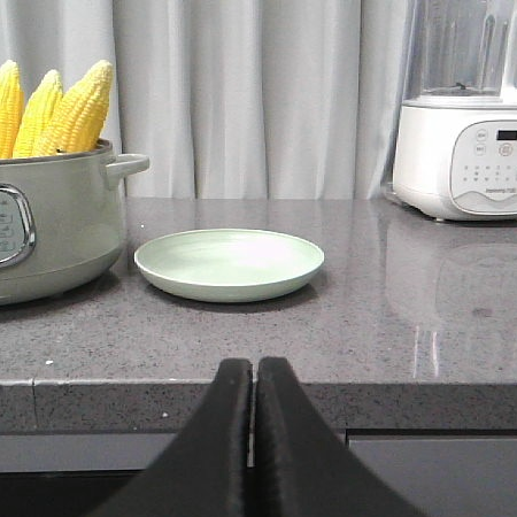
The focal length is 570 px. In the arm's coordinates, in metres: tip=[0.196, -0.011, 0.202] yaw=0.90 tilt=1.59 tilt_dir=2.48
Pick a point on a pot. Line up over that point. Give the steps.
Pot: at (9, 230)
Going straight down, the gripper lands at: (257, 400)
Gap right in the picture ≈ -0.196 m
Gap up in the picture ≈ 0.340 m
Picture right, in the arm's axes = (cos(yaw), sin(yaw)) = (cos(0.90), sin(0.90)) = (0.622, 0.783)
Picture up, in the arm's axes = (-sin(yaw), cos(yaw)) = (-0.783, 0.622)
Move = gap right × picture right + gap up × picture up = -0.196 × (0.622, 0.783) + 0.340 × (-0.783, 0.622) = (-0.388, 0.058) m
New position = tip + move = (0.196, -0.011) + (-0.388, 0.058) = (-0.192, 0.047) m
Length of the move = √((-0.388)² + 0.058²) = 0.392 m
Lined up before moving (within 0.02 m)? 0.392 ≥ 0.02, so no
